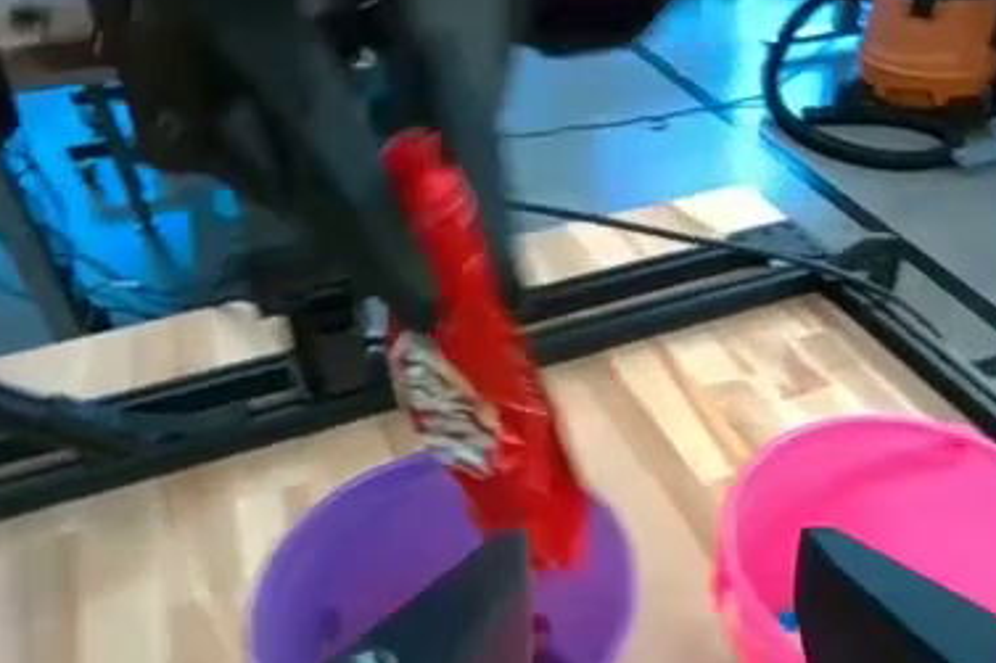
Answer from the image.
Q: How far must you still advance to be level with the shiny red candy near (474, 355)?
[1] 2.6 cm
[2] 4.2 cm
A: [2] 4.2 cm
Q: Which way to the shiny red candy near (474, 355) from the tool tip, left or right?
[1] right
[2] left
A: [2] left
